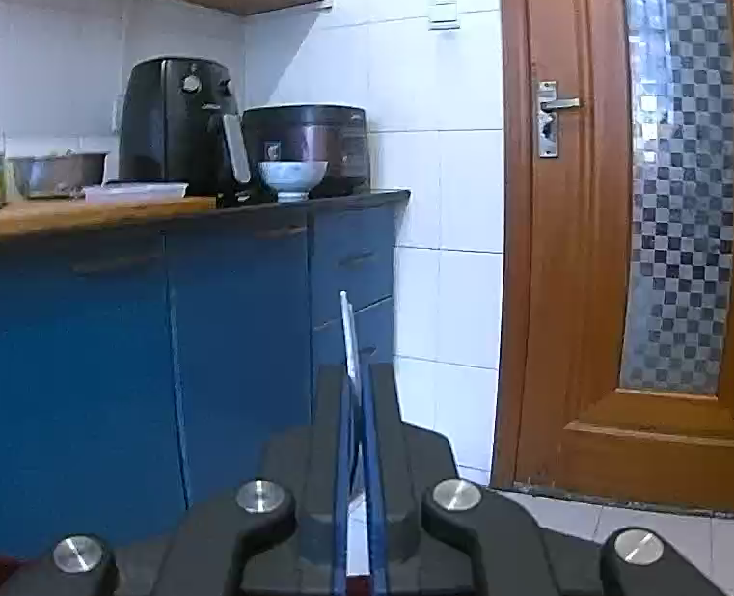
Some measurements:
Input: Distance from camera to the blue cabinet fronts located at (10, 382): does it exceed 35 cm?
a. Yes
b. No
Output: a
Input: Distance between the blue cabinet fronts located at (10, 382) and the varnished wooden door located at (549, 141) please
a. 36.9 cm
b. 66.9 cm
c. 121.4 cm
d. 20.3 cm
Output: c
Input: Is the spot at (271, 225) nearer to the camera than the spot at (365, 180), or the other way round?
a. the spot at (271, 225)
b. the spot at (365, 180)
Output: a
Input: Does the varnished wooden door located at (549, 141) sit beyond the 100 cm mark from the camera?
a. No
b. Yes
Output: b
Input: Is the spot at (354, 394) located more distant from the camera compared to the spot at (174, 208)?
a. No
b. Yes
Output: a
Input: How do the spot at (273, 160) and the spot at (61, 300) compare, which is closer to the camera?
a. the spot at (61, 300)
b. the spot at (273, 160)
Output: a
